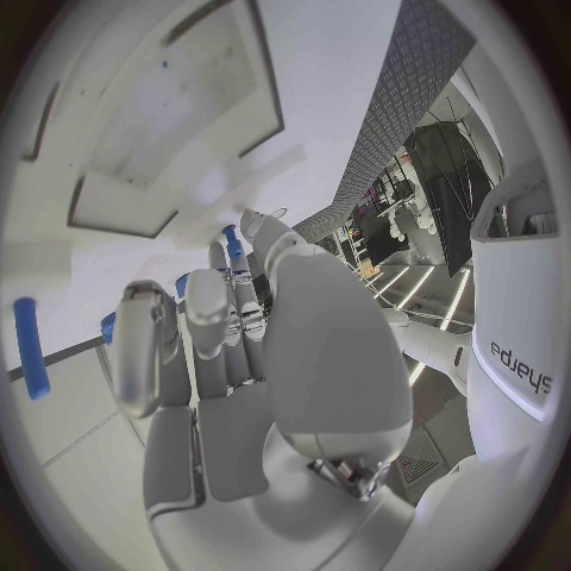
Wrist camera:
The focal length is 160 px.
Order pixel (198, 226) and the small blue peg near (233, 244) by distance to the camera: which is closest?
I'd say pixel (198, 226).
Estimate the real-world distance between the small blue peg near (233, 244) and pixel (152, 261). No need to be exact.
Approximately 7 cm.
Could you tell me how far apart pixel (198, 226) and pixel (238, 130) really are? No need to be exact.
The distance is about 8 cm.
